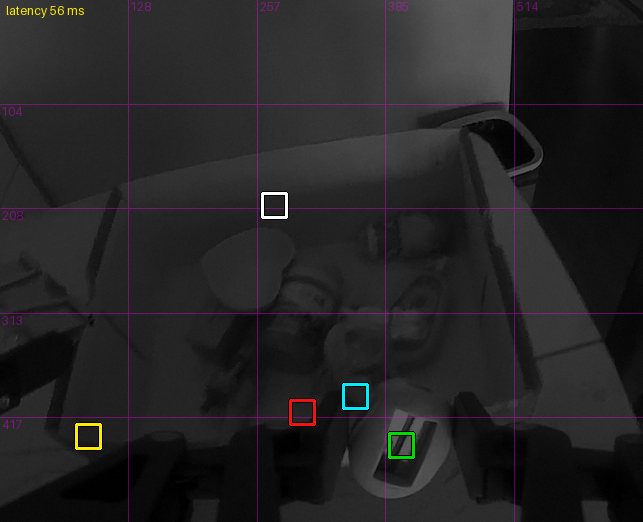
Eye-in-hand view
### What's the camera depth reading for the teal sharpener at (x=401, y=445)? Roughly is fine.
12cm.

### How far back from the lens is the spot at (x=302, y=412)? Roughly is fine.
36cm.

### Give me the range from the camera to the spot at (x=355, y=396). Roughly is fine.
33cm.

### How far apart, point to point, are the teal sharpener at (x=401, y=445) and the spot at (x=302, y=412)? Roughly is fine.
25cm.

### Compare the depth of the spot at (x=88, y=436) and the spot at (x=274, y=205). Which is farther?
The spot at (x=274, y=205).

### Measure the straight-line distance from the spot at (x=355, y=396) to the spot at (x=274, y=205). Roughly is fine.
17cm.

